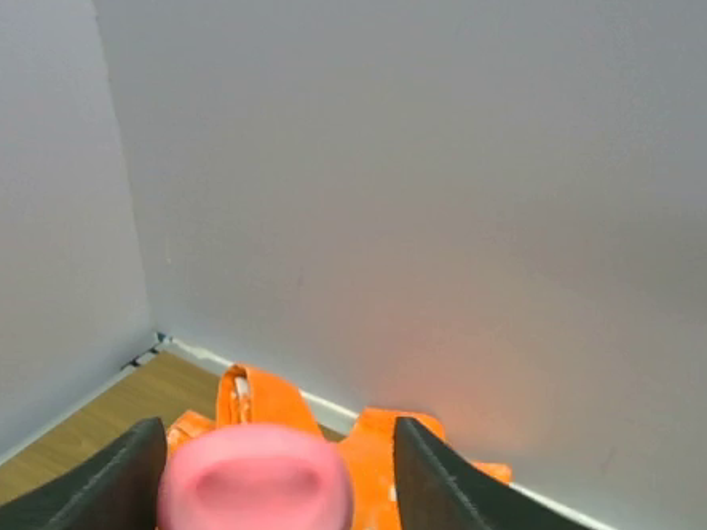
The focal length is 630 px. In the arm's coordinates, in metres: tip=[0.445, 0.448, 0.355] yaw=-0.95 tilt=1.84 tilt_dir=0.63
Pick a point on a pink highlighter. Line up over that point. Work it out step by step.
Pink highlighter: at (254, 506)
Going straight down, the gripper lands at: (277, 434)
Error right in the image ≈ -0.003 m
Error up in the image ≈ -0.023 m
Image right, in the arm's axes = (cos(yaw), sin(yaw)) = (cos(-0.95), sin(-0.95)) = (0.582, -0.813)
Image up, in the arm's axes = (-sin(yaw), cos(yaw)) = (0.813, 0.582)
Move = error right * image right + error up * image up = -0.003 * (0.582, -0.813) + (-0.023) * (0.813, 0.582) = (-0.020, -0.011) m
Goal = tip + move = (0.445, 0.448) + (-0.020, -0.011) = (0.425, 0.437) m
Length of the move = sqrt((-0.020)^2 + (-0.011)^2) = 0.023 m
Lined up already (within 0.02 m)? 0.023 >= 0.02, so no
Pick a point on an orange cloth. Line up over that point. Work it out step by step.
Orange cloth: at (254, 395)
Going straight down, the gripper lands at: (277, 434)
Error right in the image ≈ -0.034 m
Error up in the image ≈ 0.302 m
Image right, in the arm's axes = (cos(yaw), sin(yaw)) = (cos(-0.95), sin(-0.95)) = (0.582, -0.813)
Image up, in the arm's axes = (-sin(yaw), cos(yaw)) = (0.813, 0.582)
Move = error right * image right + error up * image up = -0.034 * (0.582, -0.813) + 0.302 * (0.813, 0.582) = (0.226, 0.203) m
Goal = tip + move = (0.445, 0.448) + (0.226, 0.203) = (0.671, 0.651) m
Length of the move = sqrt(0.226^2 + 0.203^2) = 0.304 m
Lined up already (within 0.02 m)? 0.304 >= 0.02, so no
